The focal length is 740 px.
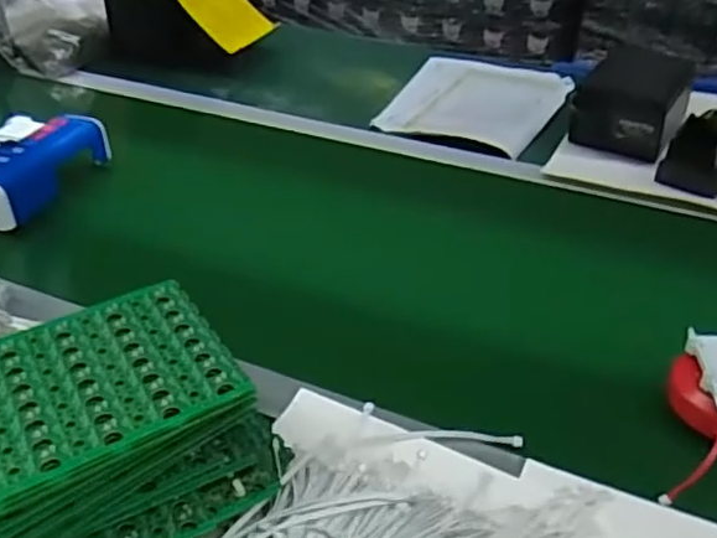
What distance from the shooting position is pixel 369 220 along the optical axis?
1.11 m

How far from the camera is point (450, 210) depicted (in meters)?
1.05

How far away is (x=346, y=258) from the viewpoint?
1125 millimetres

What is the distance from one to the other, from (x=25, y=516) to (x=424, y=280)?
0.76m

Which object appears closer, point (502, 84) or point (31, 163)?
point (31, 163)

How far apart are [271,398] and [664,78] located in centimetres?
64.1

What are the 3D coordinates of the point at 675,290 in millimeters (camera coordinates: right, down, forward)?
(405, 28, 926)

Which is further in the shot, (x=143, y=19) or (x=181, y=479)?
(x=143, y=19)

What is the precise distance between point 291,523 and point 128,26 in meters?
0.98

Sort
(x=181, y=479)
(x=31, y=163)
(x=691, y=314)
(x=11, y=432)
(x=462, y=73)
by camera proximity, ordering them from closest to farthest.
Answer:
1. (x=11, y=432)
2. (x=181, y=479)
3. (x=31, y=163)
4. (x=691, y=314)
5. (x=462, y=73)

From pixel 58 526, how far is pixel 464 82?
904mm

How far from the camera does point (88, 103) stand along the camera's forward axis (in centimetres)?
123.1

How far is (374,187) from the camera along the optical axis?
1100 millimetres

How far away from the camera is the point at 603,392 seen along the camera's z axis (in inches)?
37.96

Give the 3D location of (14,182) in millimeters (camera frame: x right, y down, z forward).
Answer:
(-354, -89, 771)

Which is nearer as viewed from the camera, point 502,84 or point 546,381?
point 546,381

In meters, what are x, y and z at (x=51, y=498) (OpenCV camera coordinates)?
(-0.154, 0.116, 0.376)

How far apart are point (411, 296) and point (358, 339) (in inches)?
4.17

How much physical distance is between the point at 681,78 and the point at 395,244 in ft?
1.46

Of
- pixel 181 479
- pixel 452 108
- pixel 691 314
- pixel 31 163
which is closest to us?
pixel 181 479

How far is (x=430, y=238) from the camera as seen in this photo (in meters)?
1.07

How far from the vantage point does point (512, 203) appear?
3.275 ft

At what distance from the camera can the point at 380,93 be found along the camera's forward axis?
42.87 inches
